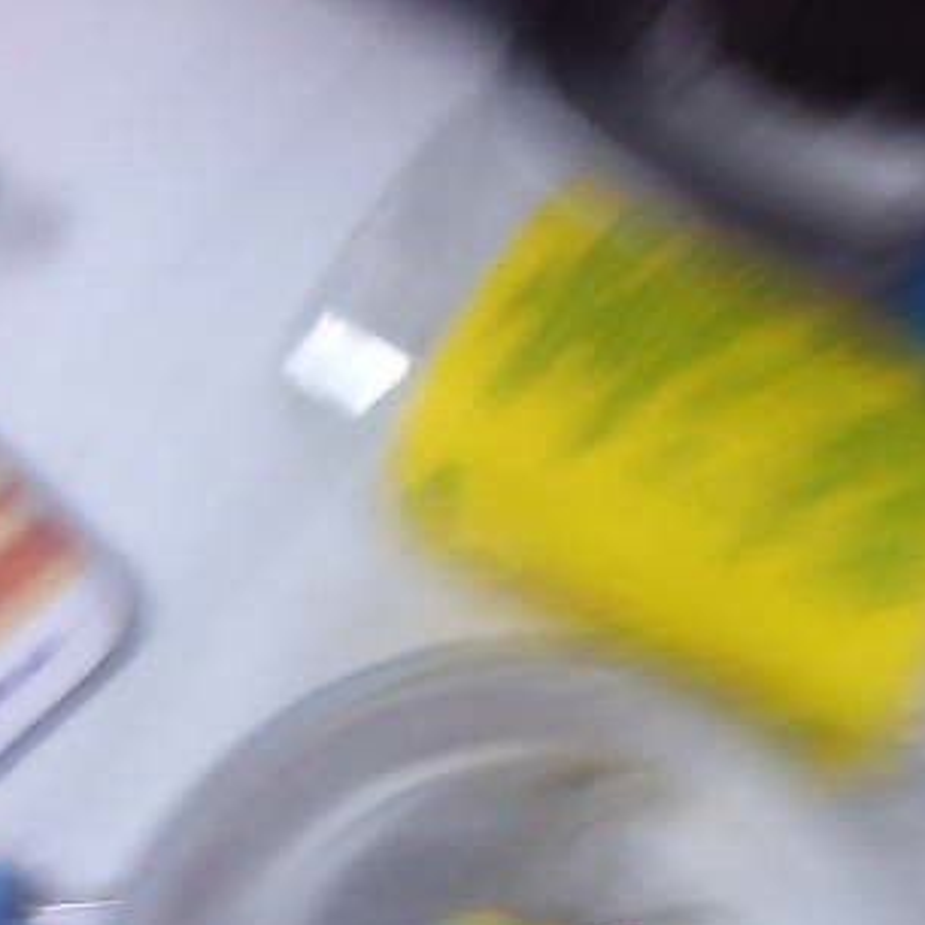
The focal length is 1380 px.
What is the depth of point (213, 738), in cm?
23.0
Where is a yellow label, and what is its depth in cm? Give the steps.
Location: (665, 432)
Opposite edges: (627, 641), (819, 289)
Span in pixels = sqrt((819 - 627)^2 + (641 - 289)^2) = 401 px
Physical span: about 5.7 cm
Depth = focal length * physical span / span in pixels = 1380 * 5.7 / 401 = 19.6 cm
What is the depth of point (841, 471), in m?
0.183
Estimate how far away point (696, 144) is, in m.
0.258
